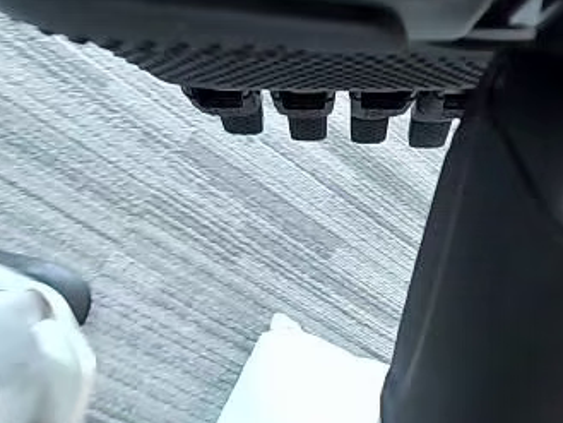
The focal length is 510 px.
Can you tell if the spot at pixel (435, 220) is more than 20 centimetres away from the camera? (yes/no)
no
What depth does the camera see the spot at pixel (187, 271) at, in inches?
Its depth is about 20.8 inches.
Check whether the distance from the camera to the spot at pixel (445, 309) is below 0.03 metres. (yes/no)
no
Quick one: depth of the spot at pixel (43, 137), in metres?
Its depth is about 0.498 metres.
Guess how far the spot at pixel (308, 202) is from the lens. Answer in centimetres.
58.8 centimetres or so.
